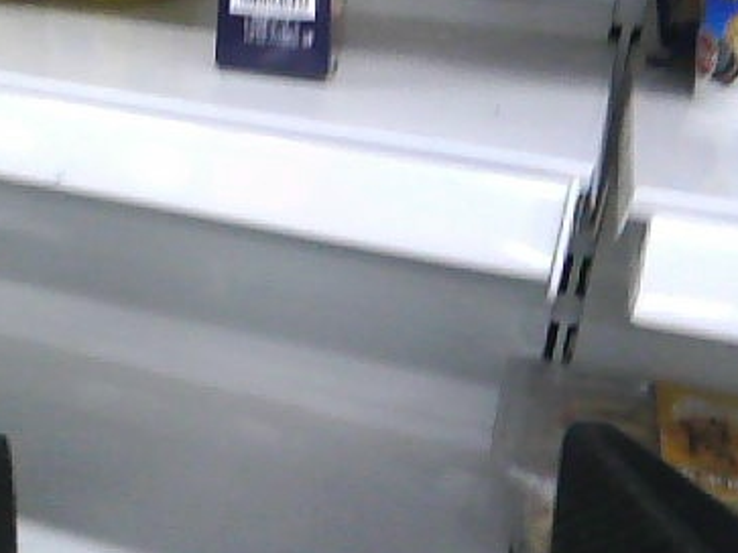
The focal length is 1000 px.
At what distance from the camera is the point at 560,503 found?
12.3cm

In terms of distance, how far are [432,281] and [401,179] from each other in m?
0.392

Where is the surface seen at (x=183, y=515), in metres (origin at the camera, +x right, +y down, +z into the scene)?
(-0.111, 0.144, 0.607)

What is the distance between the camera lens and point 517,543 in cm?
59.1

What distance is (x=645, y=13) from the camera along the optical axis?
0.591 meters

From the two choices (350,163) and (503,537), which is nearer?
(350,163)

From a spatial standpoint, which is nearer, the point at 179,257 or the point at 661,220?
the point at 661,220

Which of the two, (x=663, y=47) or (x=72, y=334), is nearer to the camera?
(x=663, y=47)

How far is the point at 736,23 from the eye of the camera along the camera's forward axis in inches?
14.72

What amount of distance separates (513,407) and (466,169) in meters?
0.340

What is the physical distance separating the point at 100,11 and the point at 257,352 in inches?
11.98

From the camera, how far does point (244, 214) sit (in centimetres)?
30.0

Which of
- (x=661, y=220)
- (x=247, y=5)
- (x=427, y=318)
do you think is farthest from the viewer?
(x=427, y=318)

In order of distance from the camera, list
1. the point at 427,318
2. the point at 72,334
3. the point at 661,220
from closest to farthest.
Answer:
the point at 661,220
the point at 427,318
the point at 72,334

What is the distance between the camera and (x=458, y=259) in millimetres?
288

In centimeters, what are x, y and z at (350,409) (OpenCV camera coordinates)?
(-1.3, 9.5, 72.3)

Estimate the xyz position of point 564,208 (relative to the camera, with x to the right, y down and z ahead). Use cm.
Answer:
(5.3, -1.9, 28.0)

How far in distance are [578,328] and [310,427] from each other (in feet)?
0.645

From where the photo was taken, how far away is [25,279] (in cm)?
76.7

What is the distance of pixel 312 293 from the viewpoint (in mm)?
705

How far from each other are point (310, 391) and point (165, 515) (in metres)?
0.160

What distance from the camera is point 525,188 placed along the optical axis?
0.927 ft

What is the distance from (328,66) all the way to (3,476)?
0.272 meters
